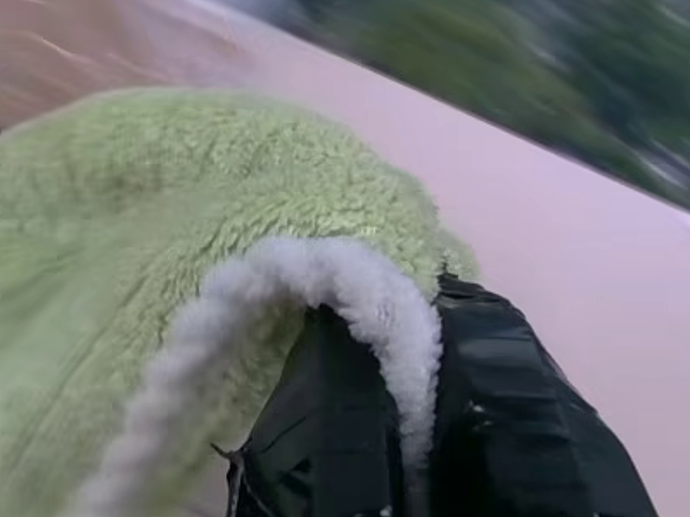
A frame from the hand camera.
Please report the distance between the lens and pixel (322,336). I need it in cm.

Maybe 6.6 cm.

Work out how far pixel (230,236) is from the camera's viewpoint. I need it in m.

0.080 m.

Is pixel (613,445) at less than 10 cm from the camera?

Yes

